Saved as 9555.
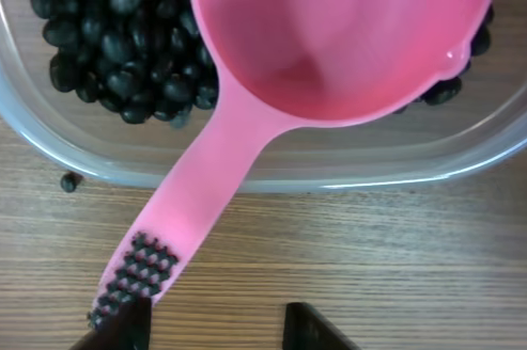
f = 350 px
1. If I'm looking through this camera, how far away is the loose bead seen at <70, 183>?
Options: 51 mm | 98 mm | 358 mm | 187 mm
187 mm
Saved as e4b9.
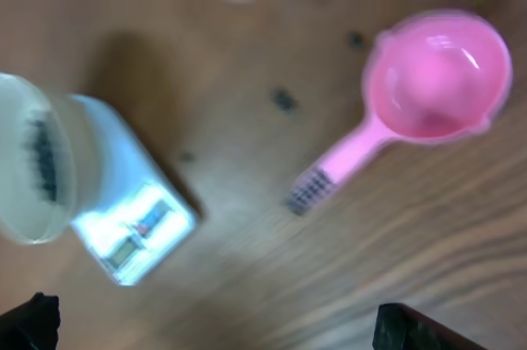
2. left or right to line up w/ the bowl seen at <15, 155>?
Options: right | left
left
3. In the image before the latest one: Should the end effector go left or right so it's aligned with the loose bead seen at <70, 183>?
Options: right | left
left
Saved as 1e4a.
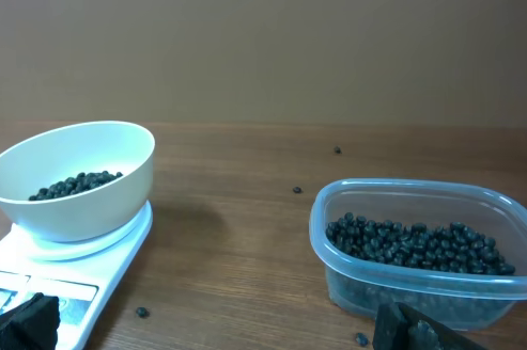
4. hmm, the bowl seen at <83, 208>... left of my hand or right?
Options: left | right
left
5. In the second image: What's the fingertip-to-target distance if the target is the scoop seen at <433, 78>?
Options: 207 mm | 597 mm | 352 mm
207 mm
